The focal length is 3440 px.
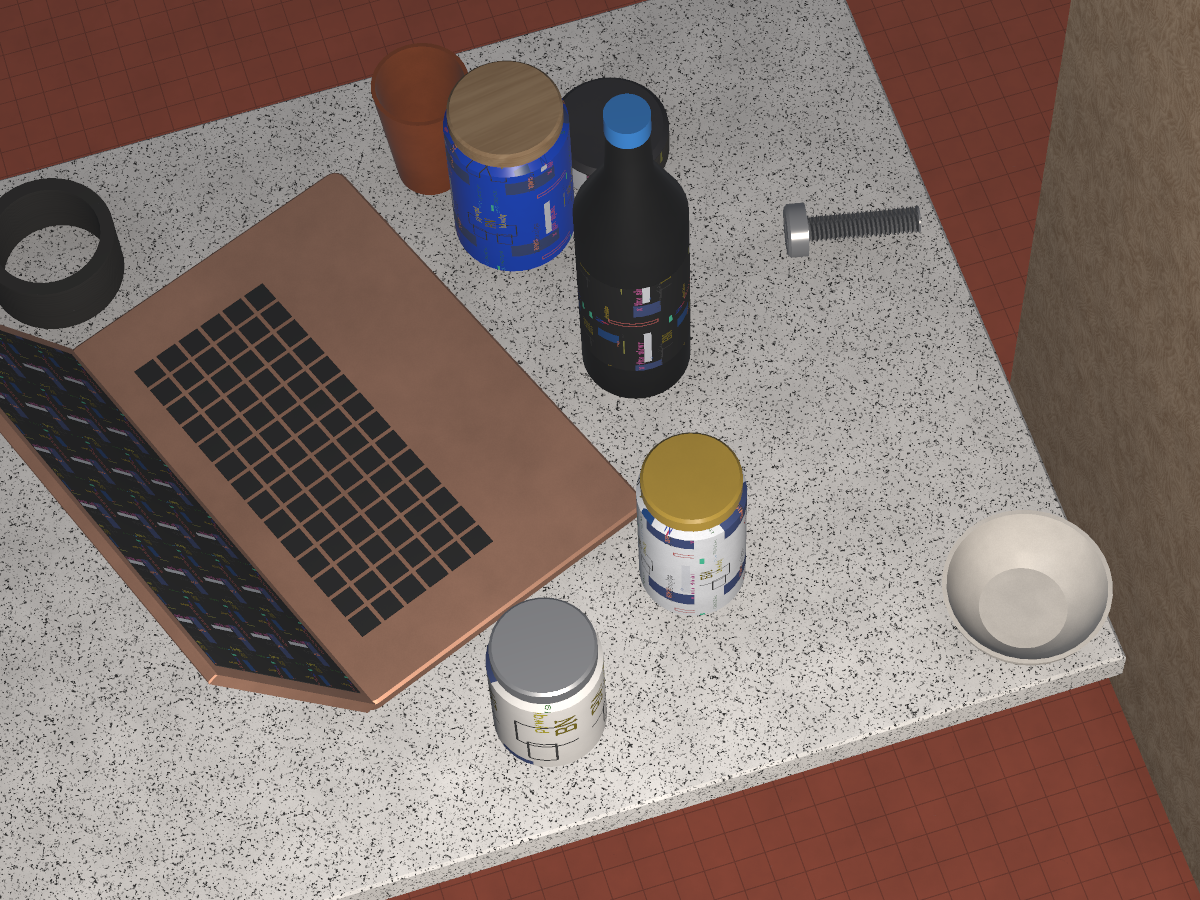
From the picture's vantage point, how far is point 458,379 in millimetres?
2385

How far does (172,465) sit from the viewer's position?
2.361 m

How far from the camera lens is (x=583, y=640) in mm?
2177

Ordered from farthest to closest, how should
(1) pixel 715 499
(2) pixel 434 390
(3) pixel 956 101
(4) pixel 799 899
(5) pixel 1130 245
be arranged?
(3) pixel 956 101
(4) pixel 799 899
(5) pixel 1130 245
(2) pixel 434 390
(1) pixel 715 499

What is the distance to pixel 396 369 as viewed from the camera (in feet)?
7.843

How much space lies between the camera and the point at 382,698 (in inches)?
89.64

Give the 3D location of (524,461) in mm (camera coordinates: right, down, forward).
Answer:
(-52, 8, 2354)

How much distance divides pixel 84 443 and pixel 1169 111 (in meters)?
0.869

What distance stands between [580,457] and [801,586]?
0.578ft

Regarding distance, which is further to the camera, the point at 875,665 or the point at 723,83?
the point at 723,83

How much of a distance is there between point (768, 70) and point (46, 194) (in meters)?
0.529

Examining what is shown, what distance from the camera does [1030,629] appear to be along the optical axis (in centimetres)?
229.4

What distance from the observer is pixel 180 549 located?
2222 millimetres

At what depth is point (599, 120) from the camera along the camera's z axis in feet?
8.050

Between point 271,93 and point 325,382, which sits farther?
point 271,93

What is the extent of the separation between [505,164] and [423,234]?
159 mm

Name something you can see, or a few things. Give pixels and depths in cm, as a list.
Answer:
- jar (691, 524): 218.9 cm
- bowl (1027, 587): 230.8 cm

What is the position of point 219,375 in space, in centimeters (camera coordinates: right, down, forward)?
(-26.4, -5.2, 239.1)
